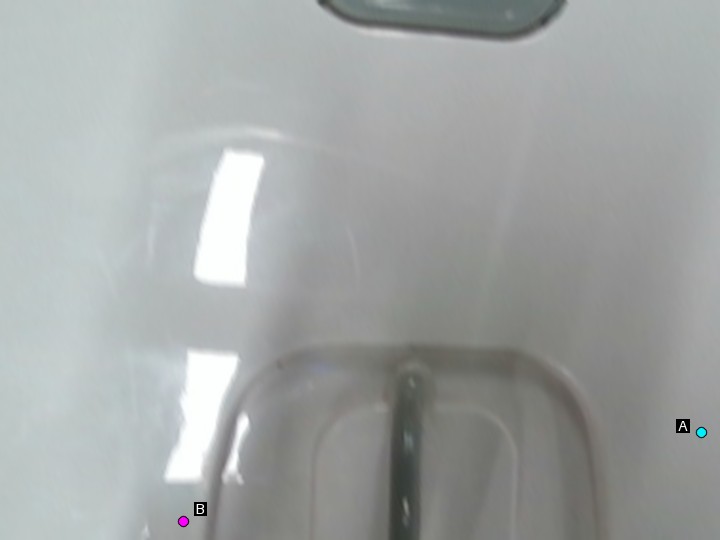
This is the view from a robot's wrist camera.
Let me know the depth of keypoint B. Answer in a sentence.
It's roughly 176 mm from the lens.
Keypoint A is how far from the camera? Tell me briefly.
181 mm, roughly.
